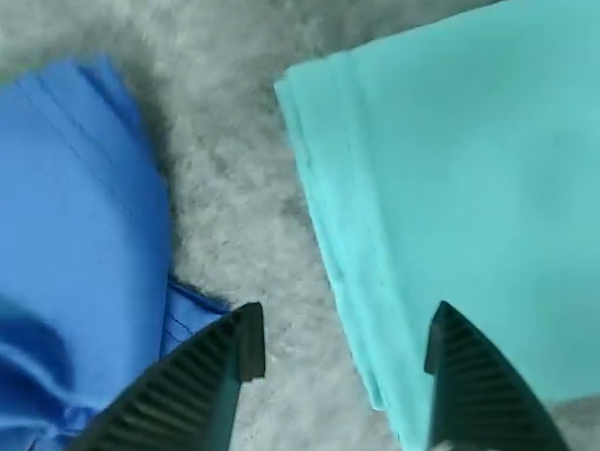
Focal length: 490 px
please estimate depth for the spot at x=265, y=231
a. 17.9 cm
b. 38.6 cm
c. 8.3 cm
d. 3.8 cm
a
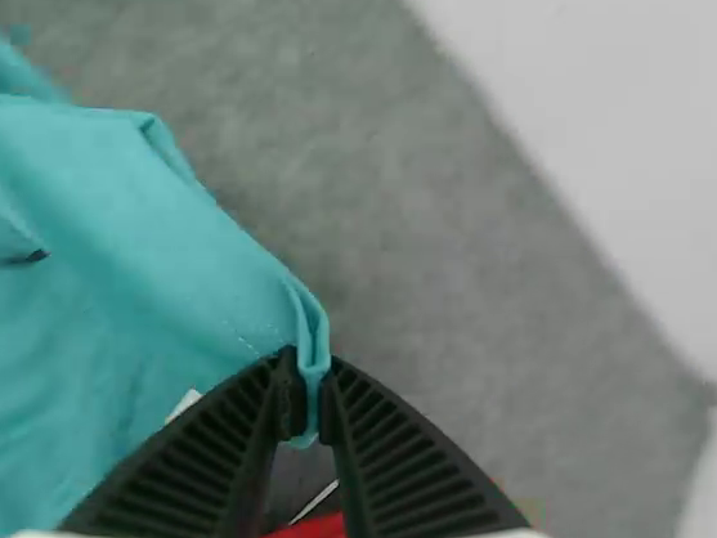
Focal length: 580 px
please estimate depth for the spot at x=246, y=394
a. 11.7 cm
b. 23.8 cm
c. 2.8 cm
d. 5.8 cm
a
